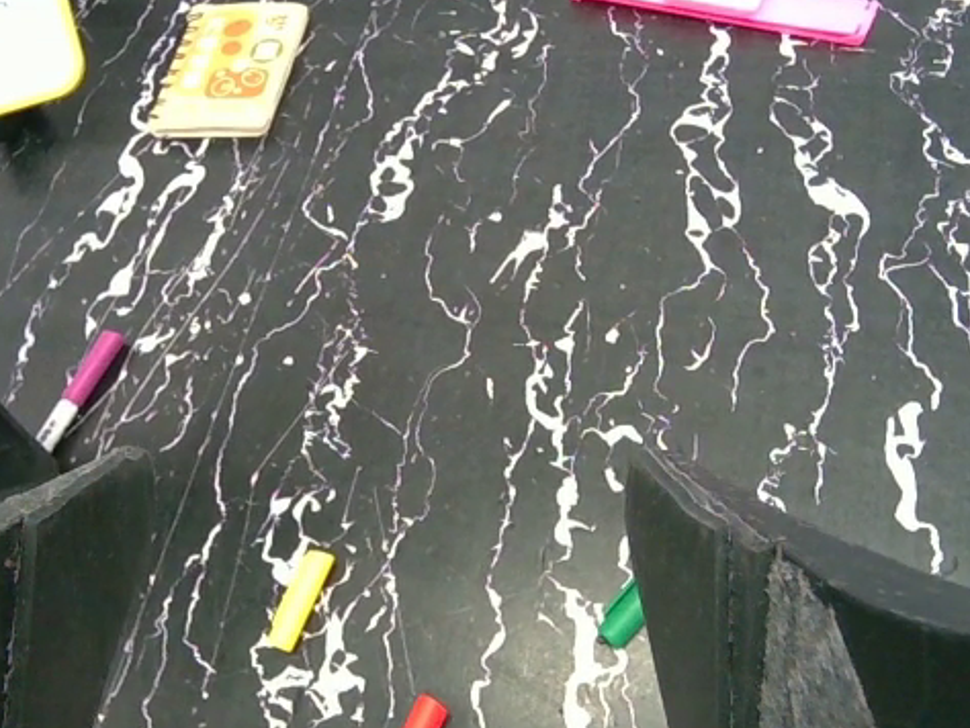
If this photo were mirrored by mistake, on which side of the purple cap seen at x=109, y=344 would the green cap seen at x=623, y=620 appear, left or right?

Left

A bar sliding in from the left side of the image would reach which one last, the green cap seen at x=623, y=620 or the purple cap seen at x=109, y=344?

The green cap

